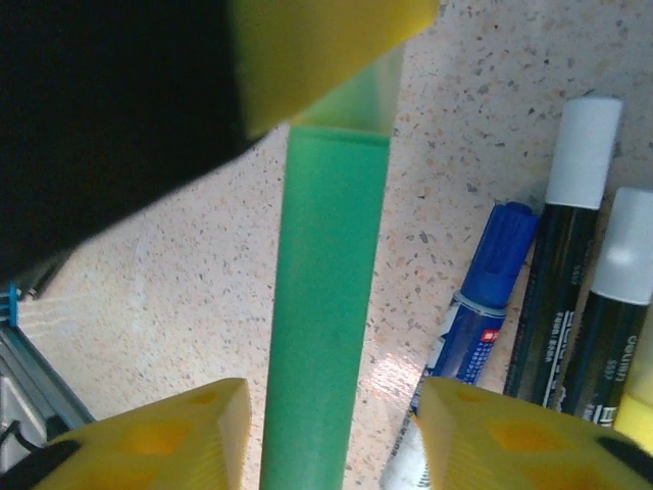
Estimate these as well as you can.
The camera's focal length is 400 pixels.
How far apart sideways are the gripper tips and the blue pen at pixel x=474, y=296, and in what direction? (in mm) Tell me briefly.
Should be 48 millimetres right.

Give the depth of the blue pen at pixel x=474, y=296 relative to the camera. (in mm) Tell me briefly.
The depth is 134 millimetres.

